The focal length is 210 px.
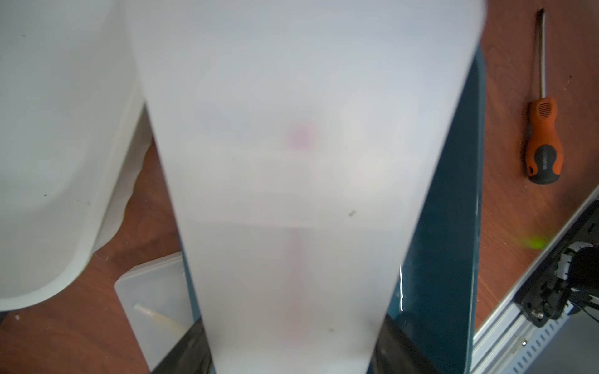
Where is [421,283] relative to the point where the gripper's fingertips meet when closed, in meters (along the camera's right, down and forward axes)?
(0.160, 0.058, 0.170)

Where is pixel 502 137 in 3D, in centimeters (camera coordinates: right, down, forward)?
(27.4, -6.8, 27.7)

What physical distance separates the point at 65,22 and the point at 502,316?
2.003 feet

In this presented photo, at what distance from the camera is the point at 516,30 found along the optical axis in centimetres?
25.7

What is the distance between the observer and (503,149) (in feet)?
0.92

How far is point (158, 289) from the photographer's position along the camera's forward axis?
0.21 meters

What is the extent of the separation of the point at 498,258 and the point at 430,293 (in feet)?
0.47

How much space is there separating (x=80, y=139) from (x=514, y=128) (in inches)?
19.19

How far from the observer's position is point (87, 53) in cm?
17.2

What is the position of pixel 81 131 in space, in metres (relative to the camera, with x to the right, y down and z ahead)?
(-0.182, -0.048, 0.178)

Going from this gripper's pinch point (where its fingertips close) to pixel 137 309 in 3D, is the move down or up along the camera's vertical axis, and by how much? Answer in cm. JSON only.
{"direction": "down", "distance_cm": 5.7}

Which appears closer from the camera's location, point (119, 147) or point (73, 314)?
point (119, 147)

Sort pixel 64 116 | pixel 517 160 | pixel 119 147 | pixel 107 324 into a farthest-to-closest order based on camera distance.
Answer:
pixel 517 160, pixel 107 324, pixel 64 116, pixel 119 147

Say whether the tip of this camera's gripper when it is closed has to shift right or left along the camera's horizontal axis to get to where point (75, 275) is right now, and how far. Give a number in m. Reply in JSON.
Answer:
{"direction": "left", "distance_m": 0.146}

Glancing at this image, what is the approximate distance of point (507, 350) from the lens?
0.34 metres

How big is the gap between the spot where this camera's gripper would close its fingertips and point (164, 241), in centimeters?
17.8

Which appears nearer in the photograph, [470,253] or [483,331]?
[470,253]

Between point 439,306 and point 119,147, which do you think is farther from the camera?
point 439,306

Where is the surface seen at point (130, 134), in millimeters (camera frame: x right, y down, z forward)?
(-103, -34, 131)

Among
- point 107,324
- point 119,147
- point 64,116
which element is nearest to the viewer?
point 119,147

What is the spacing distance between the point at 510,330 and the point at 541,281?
8.6 cm

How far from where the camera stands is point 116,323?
0.715 ft

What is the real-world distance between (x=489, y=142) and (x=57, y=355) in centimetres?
54.2

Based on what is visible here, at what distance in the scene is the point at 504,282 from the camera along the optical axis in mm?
317

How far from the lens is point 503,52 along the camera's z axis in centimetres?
25.8

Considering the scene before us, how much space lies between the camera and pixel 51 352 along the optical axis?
20.7 cm
